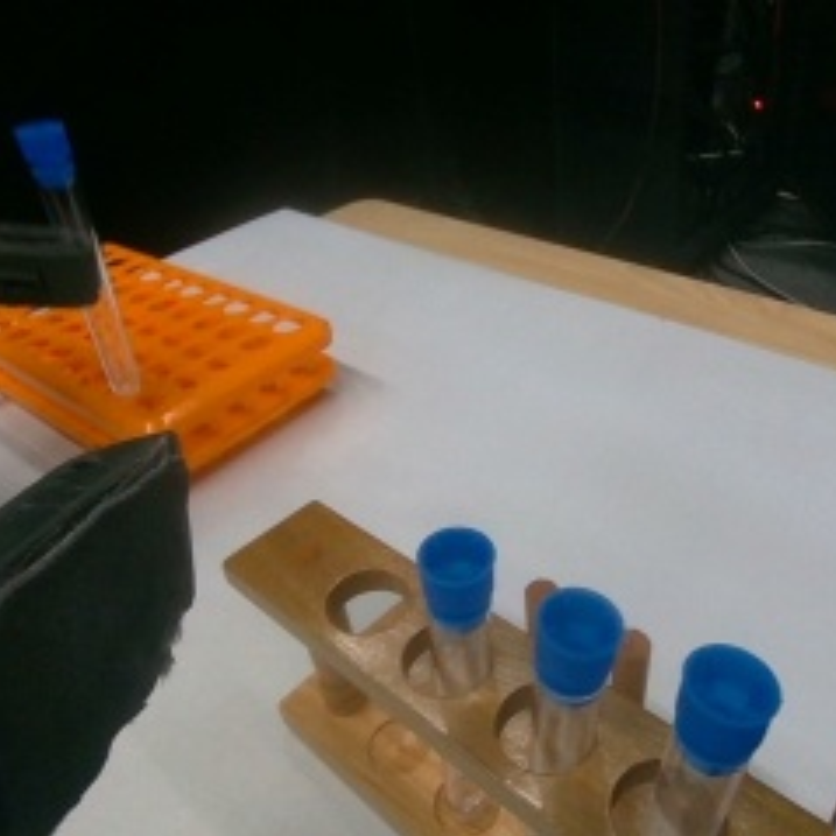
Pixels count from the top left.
Prompt: which direction in depth does the blue-capped tube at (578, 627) travel to get to the orange rack at (239, 365): farther from the camera or closer to it?
Response: Farther

Prompt: For the orange rack at (239, 365) to reach the wooden tube rack at (337, 557), which depth direction relative to the camera is needed: farther or closer?
Response: Closer

Prompt: Reply with right or left: which side of the blue-capped tube is the orange rack at (239, 365) on in the image?
Response: Left

Prompt: To place the orange rack at (239, 365) at the wooden tube rack at (337, 557), would a person move it down or up in the picture?
Response: Down

Prompt: Judging by the photo, is the wooden tube rack at (337, 557) more to the left or more to the right than the blue-capped tube?
Response: Left

Prompt: Is the blue-capped tube narrow enough to fit between the fingers when they open to 3 centimeters? (Y/N)
Response: Y

